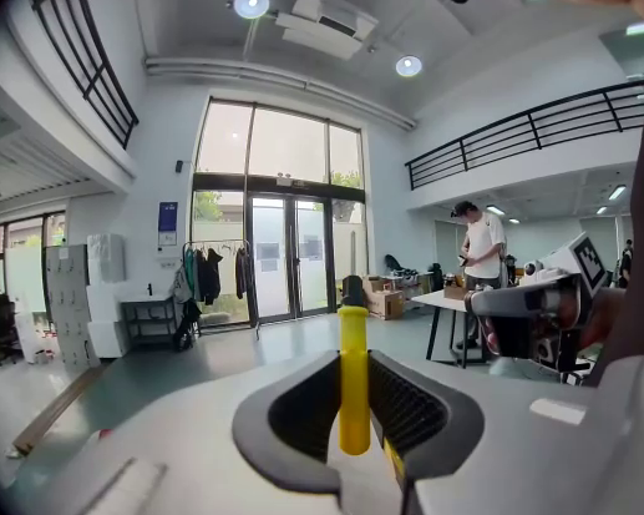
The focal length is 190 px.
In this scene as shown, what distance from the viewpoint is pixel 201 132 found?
287.5 cm

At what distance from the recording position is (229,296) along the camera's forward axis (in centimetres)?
317.4

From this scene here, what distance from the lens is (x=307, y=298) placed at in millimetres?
3743

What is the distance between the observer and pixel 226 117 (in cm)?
313.3

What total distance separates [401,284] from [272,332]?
2690mm

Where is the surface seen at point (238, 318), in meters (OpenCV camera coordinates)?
(-1.514, 1.084, 3.223)

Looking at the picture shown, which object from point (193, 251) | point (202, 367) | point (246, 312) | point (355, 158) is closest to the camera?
point (202, 367)

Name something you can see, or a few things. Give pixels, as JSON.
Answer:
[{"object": "yellow handle", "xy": [354, 377]}]

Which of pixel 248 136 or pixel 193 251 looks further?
pixel 248 136

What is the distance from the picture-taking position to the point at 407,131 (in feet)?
14.282

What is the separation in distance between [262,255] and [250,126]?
8.561 ft

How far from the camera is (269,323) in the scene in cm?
342.1

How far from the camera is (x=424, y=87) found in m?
3.351

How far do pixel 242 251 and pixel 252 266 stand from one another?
0.551 m

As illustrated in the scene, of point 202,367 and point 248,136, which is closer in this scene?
point 202,367

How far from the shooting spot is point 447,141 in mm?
3289

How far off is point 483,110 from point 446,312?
4325 mm

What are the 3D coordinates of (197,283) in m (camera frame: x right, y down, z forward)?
(-1.775, 0.365, 2.474)
